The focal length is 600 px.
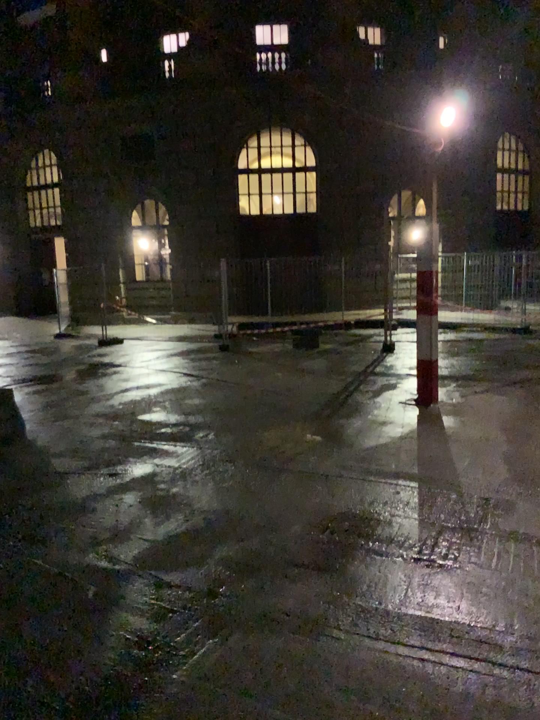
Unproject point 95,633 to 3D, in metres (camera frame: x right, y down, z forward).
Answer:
(-0.71, 1.15, 2.46)

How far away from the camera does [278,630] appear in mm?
2477

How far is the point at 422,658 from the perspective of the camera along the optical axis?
2270mm

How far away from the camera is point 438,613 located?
2566 mm

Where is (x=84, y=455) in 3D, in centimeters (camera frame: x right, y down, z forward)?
(-152, 85, 494)

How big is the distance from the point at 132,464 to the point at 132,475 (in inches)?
10.2

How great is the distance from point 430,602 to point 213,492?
1822 mm

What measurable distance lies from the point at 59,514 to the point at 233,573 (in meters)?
1.38

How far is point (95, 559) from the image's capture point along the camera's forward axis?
3115mm

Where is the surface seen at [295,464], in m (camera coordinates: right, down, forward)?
(0.21, 0.87, 4.66)

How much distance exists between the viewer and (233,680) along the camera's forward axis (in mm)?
2152

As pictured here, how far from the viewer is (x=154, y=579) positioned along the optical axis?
2.90m

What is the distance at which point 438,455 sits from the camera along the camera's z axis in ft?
15.7

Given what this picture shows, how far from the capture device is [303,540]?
3332 mm

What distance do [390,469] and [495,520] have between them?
40.9 inches

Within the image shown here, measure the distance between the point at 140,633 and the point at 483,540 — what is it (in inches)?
74.3

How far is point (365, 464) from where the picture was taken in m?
4.61
